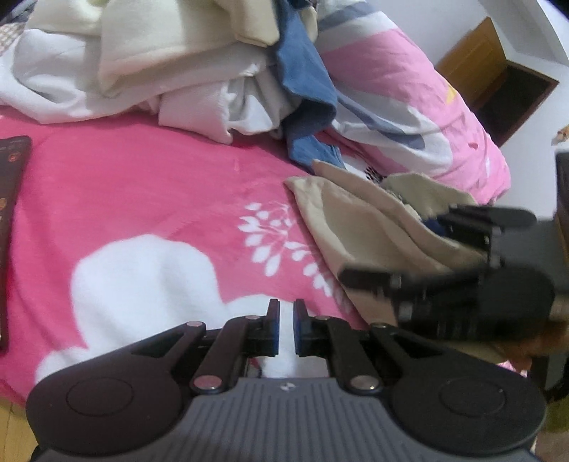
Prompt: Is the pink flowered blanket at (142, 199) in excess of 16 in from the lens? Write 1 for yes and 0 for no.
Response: 0

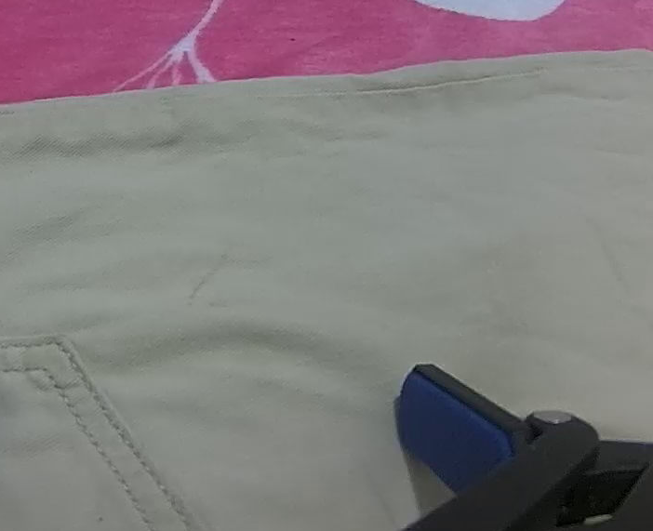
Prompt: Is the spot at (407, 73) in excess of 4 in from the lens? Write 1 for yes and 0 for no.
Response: 1

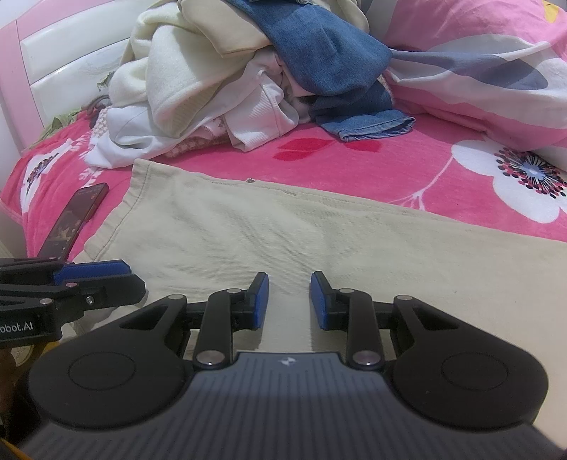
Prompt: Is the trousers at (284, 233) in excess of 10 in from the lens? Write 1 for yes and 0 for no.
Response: 0

